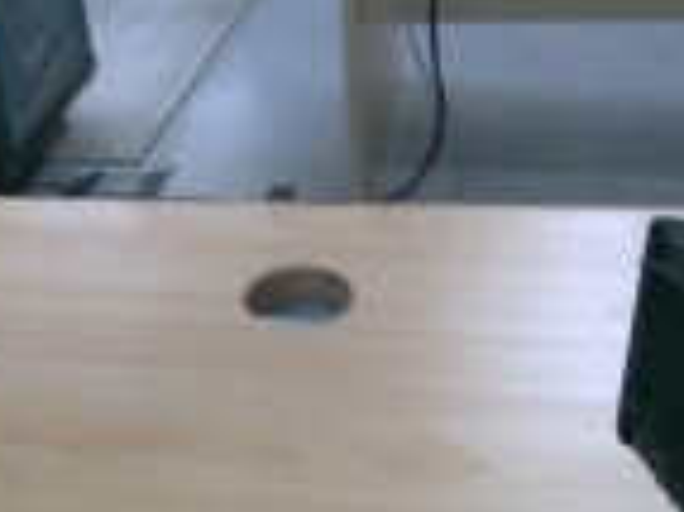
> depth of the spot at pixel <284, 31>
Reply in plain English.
From the lens, the spot at pixel <284, 31> is about 2.61 metres away.
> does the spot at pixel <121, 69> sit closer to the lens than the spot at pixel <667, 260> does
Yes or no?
no
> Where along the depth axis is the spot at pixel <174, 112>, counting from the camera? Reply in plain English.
The z-distance from the camera to the spot at pixel <174, 112> is 2.22 metres.
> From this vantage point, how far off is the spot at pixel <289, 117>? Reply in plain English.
The image puts the spot at pixel <289, 117> at a depth of 2.18 metres.
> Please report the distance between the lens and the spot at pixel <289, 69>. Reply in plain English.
The spot at pixel <289, 69> lies at roughly 2.39 metres from the camera.
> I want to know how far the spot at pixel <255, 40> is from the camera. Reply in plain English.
From where the picture was taken, the spot at pixel <255, 40> is about 2.56 metres away.
